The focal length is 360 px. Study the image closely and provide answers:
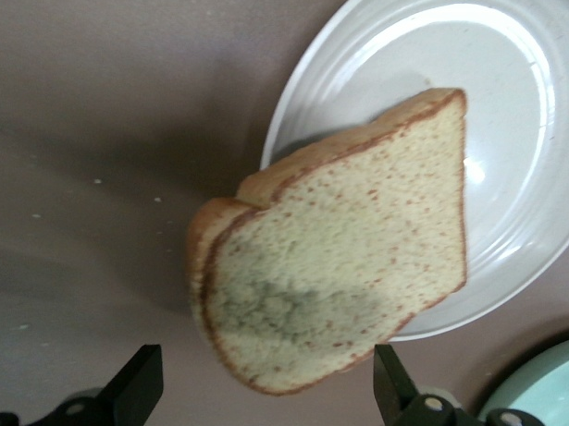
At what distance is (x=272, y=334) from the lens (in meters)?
0.143

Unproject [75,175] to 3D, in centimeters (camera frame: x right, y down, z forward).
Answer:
(-8.7, -1.6, 15.0)

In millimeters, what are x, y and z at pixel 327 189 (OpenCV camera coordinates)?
(16, -8, 128)

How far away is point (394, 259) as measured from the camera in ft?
0.508

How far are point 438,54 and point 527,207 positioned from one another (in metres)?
0.119

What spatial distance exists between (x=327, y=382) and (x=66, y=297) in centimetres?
17.4

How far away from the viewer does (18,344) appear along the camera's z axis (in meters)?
0.179

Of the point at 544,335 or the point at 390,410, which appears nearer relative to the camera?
the point at 390,410

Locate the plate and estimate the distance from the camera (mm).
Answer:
[520,91], 177 mm

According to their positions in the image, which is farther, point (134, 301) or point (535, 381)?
point (535, 381)

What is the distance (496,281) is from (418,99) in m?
0.143

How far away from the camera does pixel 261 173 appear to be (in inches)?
5.31

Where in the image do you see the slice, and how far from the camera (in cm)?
(344, 260), 14.3 cm

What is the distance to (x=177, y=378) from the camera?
21.5 centimetres

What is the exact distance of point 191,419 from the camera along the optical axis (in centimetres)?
23.4

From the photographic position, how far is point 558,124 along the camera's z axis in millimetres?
190

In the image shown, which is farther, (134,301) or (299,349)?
(134,301)

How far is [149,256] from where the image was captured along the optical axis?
0.175 m

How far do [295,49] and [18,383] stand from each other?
218mm
